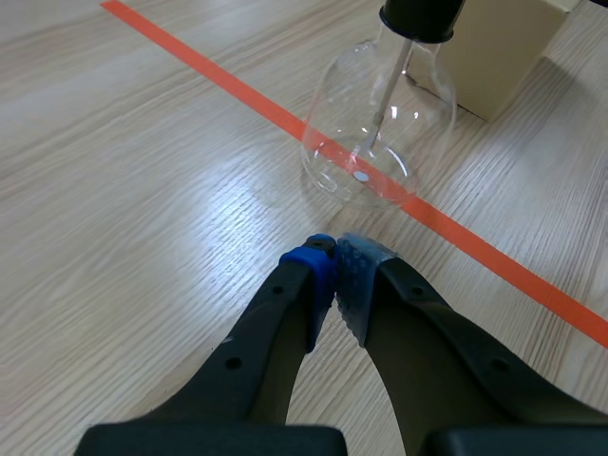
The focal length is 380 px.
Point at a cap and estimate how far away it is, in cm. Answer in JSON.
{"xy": [425, 21], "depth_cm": 17.7}
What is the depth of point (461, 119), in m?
0.345
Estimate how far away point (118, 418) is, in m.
0.178
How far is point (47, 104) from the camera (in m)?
0.283
